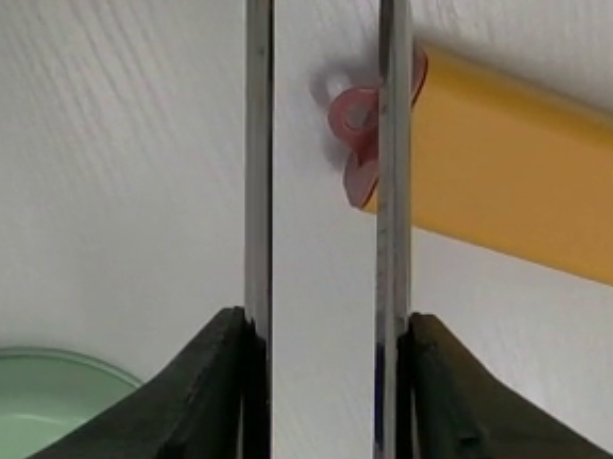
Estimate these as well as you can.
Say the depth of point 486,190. 248 mm
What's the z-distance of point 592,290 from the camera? 303 mm
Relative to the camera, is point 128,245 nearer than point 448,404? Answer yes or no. no
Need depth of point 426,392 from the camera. 102 mm
